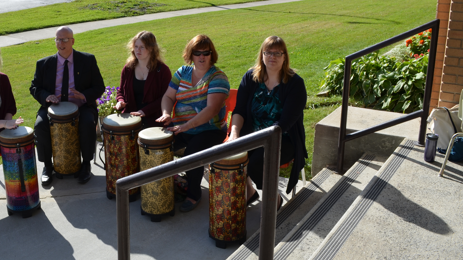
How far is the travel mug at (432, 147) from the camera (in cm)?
422.3
